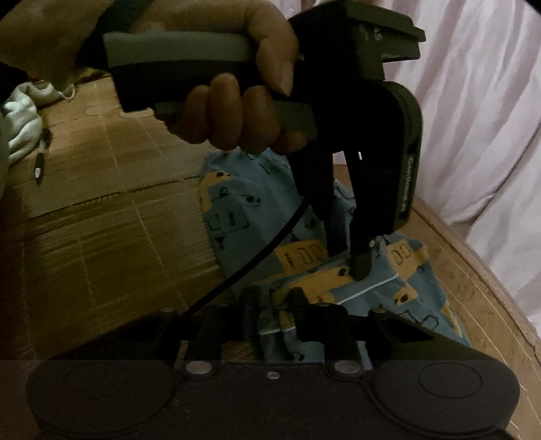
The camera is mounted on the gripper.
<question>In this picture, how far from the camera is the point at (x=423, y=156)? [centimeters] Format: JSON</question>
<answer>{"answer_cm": 37.6}</answer>
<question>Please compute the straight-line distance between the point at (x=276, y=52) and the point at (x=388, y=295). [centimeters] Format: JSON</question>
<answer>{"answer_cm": 19.8}</answer>
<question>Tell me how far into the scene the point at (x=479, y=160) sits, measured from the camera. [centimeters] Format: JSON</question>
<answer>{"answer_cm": 29.9}</answer>
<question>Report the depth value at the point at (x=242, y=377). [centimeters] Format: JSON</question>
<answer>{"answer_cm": 5.1}</answer>
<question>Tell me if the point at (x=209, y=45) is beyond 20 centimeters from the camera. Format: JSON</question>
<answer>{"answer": false}</answer>
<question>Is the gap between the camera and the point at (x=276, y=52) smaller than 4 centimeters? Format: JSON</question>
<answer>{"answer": false}</answer>
